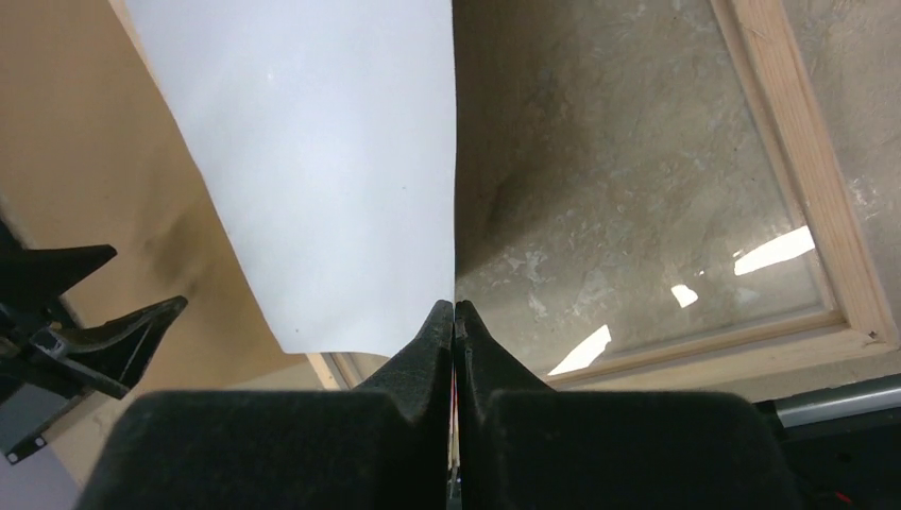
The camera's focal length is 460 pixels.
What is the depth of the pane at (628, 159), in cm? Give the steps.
Actual size ~ 15.3 cm
Edges: (457, 201), (755, 128)
Apparent size = sqrt((755 - 457)**2 + (201 - 128)**2) = 307 px
Distance = focal length * actual size / apparent size = 460 * 15.3 / 307 = 22.9 cm
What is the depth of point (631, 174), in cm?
23.2
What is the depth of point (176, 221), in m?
0.38
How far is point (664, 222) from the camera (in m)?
0.23
